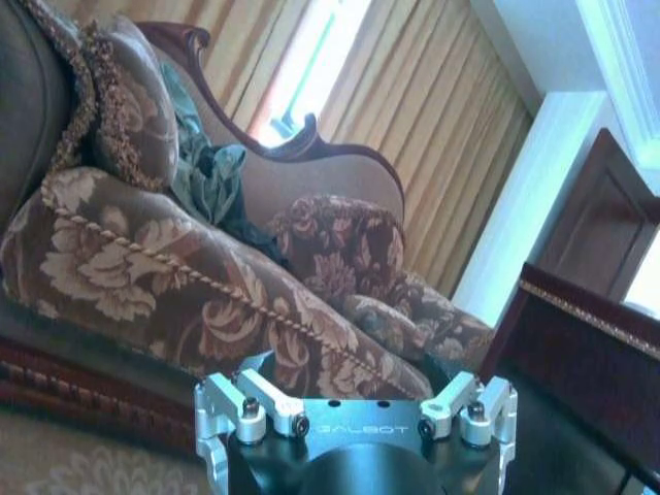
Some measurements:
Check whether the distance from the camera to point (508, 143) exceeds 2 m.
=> yes
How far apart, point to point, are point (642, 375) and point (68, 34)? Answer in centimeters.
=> 113.0 cm
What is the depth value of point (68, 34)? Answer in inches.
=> 25.3 in
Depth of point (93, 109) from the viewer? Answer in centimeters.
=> 67.6 cm
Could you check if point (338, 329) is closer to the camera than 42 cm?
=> no
